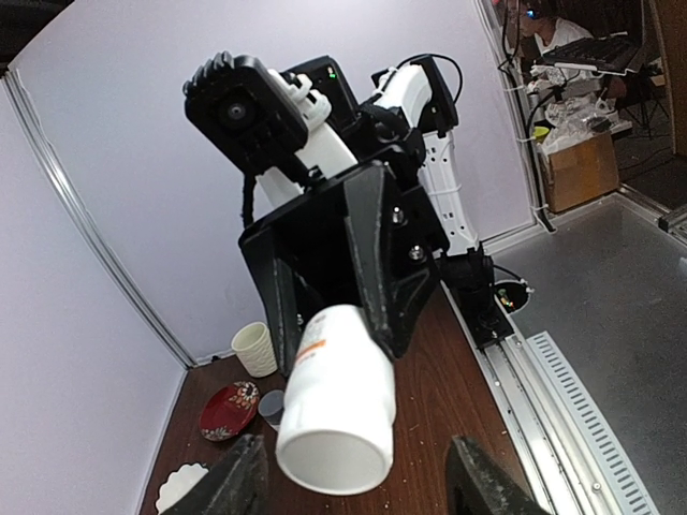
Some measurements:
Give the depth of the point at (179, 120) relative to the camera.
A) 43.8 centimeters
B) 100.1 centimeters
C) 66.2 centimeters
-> C
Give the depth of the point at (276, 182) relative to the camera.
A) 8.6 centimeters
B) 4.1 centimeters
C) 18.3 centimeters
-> C
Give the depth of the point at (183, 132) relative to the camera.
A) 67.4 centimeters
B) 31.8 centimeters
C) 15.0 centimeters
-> A
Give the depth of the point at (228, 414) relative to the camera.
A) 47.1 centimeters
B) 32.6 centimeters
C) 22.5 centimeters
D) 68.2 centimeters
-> D
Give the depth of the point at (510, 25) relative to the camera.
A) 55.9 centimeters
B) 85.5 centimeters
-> A
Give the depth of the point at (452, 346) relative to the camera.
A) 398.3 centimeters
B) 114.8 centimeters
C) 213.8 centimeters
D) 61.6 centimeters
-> D
